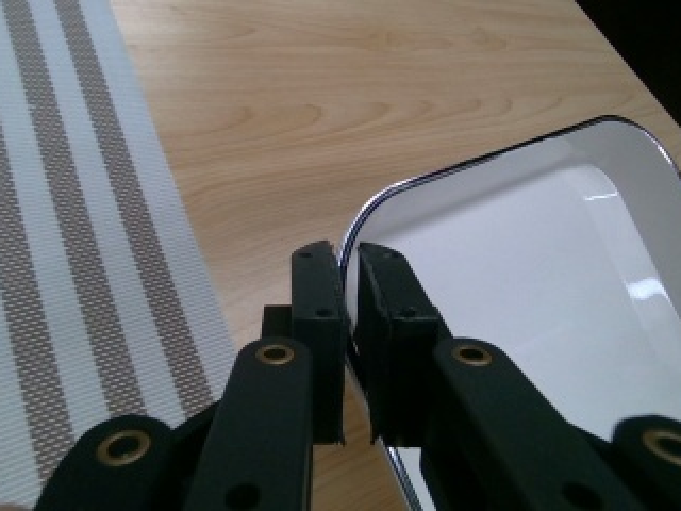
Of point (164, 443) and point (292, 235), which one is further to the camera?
point (292, 235)

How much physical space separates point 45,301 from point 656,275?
0.24m

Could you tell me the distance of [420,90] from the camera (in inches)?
12.04

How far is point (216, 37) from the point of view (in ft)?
0.81

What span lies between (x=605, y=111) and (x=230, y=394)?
0.44m

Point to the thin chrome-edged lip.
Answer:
(345, 252)

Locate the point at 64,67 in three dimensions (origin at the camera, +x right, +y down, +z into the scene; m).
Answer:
(-0.125, -0.086, 0.197)

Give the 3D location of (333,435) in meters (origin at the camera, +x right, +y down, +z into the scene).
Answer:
(-0.001, 0.031, 0.079)

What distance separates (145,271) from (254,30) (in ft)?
0.55

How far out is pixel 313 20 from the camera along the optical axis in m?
0.29

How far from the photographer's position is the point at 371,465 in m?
0.17

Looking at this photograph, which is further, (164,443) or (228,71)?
(228,71)

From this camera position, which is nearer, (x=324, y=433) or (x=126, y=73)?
(x=324, y=433)

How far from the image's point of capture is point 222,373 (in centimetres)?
16.5

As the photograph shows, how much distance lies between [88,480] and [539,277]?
0.15 metres

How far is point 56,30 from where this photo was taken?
0.670 feet

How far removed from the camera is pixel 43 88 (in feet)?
0.62

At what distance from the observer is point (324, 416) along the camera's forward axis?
3.07 inches
